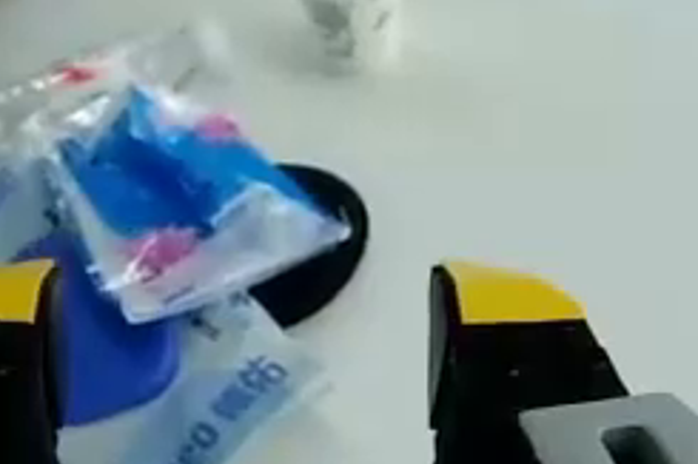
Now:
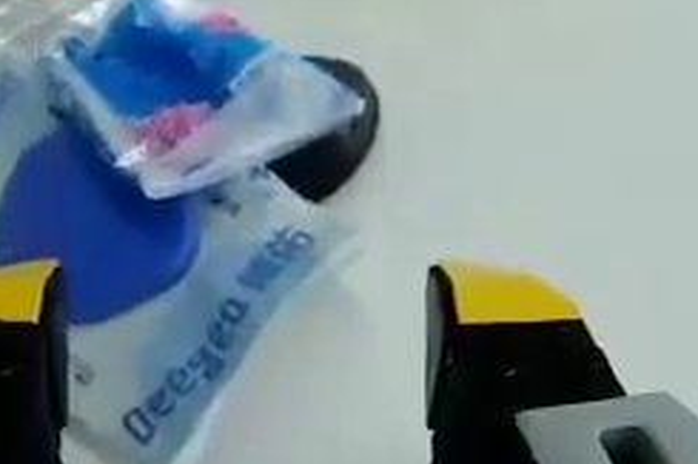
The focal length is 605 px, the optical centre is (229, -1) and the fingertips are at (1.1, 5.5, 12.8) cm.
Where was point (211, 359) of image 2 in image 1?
out of view
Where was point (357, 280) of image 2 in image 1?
[331, 408]
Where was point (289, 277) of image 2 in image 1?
[260, 408]
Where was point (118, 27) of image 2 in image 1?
[115, 131]
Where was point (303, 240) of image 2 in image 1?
[275, 373]
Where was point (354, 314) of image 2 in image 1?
[328, 439]
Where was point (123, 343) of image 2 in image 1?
[100, 449]
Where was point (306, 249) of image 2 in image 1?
[278, 382]
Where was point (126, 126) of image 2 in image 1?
[114, 244]
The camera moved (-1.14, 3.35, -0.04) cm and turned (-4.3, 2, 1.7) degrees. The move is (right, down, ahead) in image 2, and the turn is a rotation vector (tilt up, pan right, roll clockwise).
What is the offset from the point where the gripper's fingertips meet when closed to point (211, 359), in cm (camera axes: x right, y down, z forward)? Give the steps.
In image 1: out of view, so can't triangulate
Depth by eye ≈ 15.5 cm
Right of the camera ≈ -0.5 cm
Down from the camera ≈ 10.6 cm
From the fingertips = (right, down, depth) - fingertips = (-0.5, 10.6, 15.5) - (1.1, 5.5, 12.8) = (-1.6, 5.1, 2.7) cm
Would the fingertips close on that exact spot? no
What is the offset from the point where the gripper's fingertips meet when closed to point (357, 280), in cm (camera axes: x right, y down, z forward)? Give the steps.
In image 1: (331, 408)
Lens distortion: too large to triangulate
Depth by eye ≈ 20.1 cm
Right of the camera ≈ 4.7 cm
Down from the camera ≈ 10.3 cm
From the fingertips = (right, down, depth) - fingertips = (4.7, 10.3, 20.1) - (1.1, 5.5, 12.8) = (3.6, 4.8, 7.3) cm
Would the fingertips close on that exact spot? no
